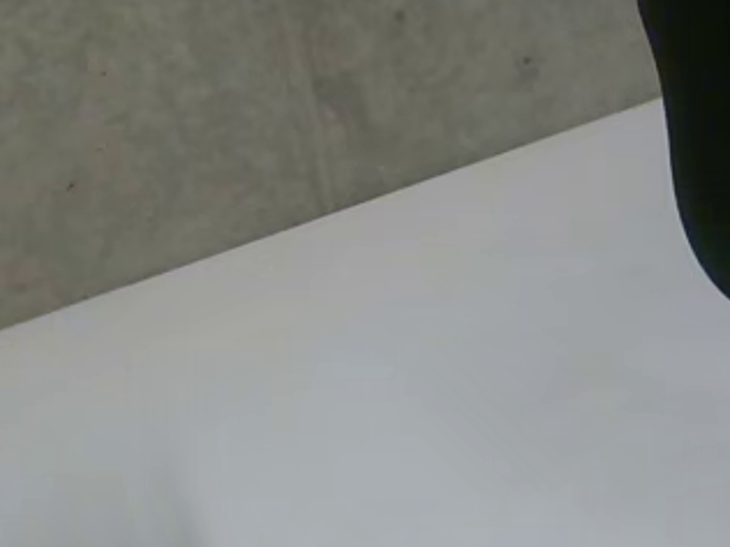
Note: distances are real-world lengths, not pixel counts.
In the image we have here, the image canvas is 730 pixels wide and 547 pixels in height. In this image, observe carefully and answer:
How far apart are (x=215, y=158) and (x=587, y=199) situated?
30.8cm

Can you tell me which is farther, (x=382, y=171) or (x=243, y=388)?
(x=382, y=171)

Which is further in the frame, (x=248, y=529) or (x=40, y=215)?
(x=40, y=215)

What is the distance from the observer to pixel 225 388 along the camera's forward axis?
614 mm

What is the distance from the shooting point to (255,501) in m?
0.517

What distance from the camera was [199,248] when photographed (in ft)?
2.576

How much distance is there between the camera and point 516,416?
532 millimetres

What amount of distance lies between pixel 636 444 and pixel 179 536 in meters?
0.248

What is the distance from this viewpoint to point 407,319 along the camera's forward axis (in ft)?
2.101

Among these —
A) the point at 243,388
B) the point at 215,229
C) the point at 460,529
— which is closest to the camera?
the point at 460,529

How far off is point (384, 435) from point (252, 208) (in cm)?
31.1

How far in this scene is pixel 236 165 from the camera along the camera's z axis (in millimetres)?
769

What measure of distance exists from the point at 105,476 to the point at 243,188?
0.300 meters

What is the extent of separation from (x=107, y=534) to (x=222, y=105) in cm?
36.7

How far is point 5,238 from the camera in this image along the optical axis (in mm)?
719

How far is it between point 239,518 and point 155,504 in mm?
56

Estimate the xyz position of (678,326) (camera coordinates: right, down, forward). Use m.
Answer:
(0.189, 0.031, 0.579)

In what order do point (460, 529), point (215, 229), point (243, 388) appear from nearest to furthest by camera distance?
point (460, 529) < point (243, 388) < point (215, 229)

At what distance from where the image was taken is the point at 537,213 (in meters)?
0.746

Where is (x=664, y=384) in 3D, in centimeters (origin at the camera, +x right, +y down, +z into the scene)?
(16.6, 6.0, 53.5)

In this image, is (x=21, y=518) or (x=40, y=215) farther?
(x=40, y=215)

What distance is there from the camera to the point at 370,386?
1.916ft

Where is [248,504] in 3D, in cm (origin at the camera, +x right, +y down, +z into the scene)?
(-6.6, 12.7, 51.6)
